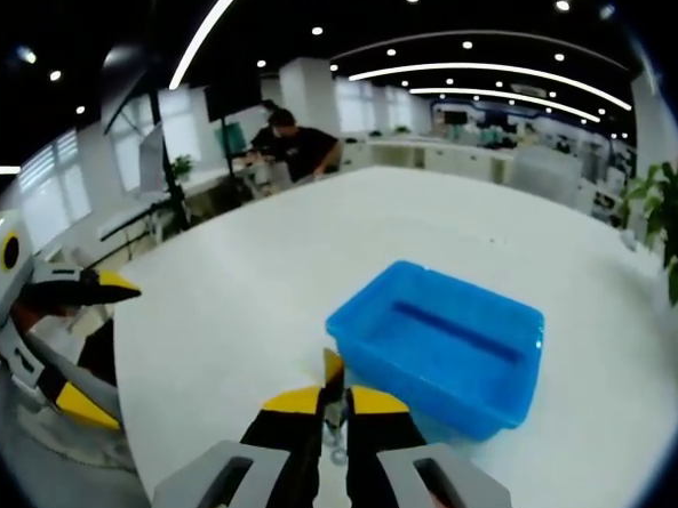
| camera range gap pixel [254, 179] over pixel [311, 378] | 1907 mm. |
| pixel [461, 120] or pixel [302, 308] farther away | Pixel [461, 120]. |
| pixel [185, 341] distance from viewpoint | 243 mm. |
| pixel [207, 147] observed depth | 3385 mm. |
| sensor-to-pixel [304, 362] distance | 217 mm. |
